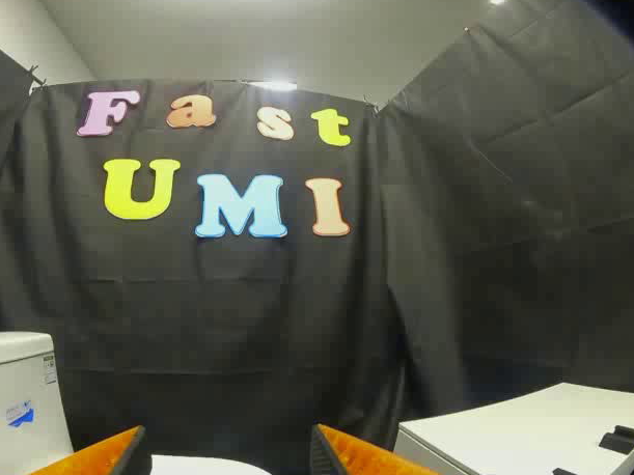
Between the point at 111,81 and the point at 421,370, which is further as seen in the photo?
the point at 111,81

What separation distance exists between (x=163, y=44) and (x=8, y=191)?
2.492 m

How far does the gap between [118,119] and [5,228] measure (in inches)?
32.08

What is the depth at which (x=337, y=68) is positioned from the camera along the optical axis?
288.7 cm

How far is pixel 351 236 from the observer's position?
1422 mm

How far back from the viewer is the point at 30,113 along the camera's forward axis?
116.2 cm

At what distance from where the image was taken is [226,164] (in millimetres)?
1418

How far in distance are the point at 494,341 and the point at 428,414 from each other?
34.8 cm

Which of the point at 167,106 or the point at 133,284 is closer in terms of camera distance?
the point at 133,284

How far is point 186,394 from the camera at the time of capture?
99.6cm

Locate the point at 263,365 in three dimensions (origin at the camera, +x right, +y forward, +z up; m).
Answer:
(-0.181, 1.122, -0.522)

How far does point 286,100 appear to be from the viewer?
1.699 metres

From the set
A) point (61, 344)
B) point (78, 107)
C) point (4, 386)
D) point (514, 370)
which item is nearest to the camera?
point (4, 386)

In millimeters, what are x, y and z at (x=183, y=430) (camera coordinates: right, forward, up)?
(-445, 943, -778)

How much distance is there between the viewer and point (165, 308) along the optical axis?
1.089 metres

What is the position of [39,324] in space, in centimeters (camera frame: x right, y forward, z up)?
(-98.4, 88.5, -32.7)

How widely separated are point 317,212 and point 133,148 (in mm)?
886

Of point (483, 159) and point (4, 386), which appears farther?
point (483, 159)

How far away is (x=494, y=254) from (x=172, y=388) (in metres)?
1.183

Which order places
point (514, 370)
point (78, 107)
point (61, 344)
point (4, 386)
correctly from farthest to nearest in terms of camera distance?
point (78, 107) > point (61, 344) > point (514, 370) > point (4, 386)

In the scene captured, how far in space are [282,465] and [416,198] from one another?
1298 mm

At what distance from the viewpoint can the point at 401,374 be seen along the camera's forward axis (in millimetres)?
1115

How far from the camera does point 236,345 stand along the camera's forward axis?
1.115 m
